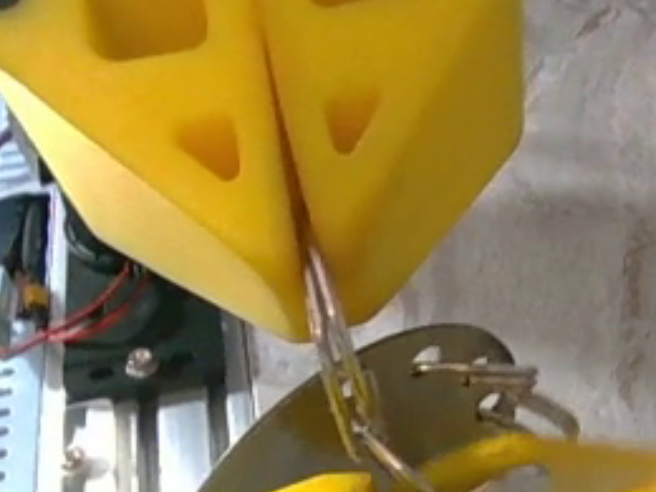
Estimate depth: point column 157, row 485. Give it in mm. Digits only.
446
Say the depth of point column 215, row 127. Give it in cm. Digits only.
8.7
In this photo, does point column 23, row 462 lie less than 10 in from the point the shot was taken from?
no
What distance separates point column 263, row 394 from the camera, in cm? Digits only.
47.1
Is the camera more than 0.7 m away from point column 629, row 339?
no
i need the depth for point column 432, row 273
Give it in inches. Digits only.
20.2
